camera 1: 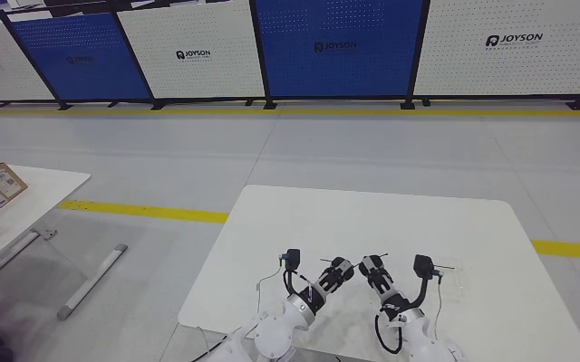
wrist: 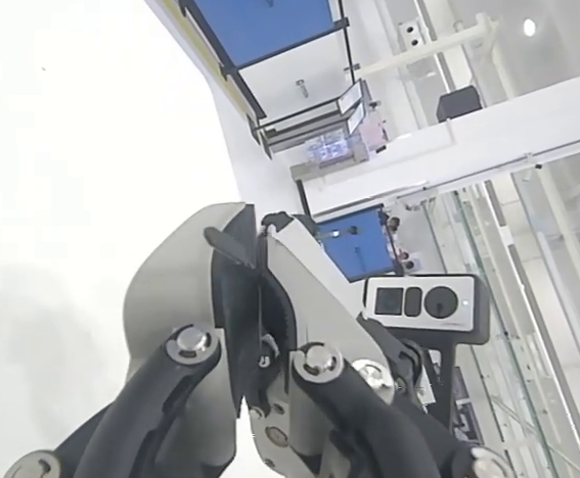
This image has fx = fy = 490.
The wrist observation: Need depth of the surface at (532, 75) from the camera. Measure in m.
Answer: 5.24 meters
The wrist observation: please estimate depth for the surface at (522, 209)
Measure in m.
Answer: 5.89 meters
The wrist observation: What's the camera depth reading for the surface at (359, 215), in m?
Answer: 5.12 meters
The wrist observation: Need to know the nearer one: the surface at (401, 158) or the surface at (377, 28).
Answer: the surface at (401, 158)
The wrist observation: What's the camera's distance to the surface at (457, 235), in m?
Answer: 6.22 meters
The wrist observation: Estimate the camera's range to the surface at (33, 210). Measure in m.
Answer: 0.25 meters
